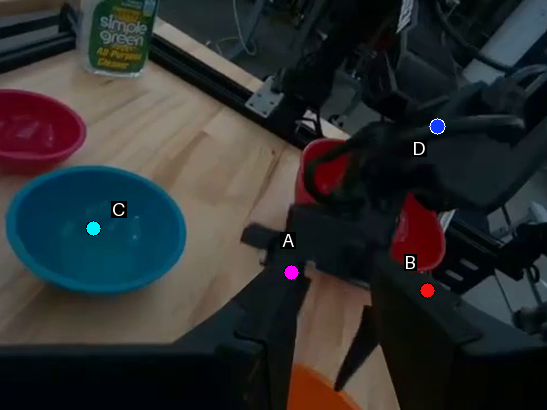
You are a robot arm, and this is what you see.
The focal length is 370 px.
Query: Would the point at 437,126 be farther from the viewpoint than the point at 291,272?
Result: Yep.
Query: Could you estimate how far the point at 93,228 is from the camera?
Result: ~42.0 cm.
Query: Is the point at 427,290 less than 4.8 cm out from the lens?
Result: Nope.
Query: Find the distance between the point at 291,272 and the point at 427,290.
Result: ~3.2 cm.
